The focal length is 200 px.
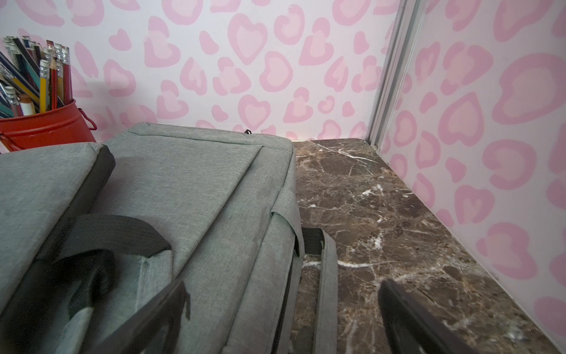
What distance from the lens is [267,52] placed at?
39.6 centimetres

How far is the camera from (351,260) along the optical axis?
0.230 metres

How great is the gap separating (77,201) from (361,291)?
272mm

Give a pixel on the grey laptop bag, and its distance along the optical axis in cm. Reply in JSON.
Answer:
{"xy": [198, 190], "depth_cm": 21.6}

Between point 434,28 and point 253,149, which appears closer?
point 253,149

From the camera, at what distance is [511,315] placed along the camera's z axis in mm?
188

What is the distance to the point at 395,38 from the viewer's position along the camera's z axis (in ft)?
1.305

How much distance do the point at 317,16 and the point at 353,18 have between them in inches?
2.80

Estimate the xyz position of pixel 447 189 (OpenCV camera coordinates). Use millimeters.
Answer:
(282, 19, 335)

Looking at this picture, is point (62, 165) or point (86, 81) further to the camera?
point (86, 81)

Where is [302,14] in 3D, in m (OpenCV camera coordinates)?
(0.041, -0.283, 0.370)

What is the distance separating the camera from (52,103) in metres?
0.279

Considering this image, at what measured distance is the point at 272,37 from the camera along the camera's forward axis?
384mm

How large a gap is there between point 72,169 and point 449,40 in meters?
0.527

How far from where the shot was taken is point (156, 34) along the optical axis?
0.364m

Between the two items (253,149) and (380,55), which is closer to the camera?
(253,149)

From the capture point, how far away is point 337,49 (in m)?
0.405

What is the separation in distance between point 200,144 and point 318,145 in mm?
257
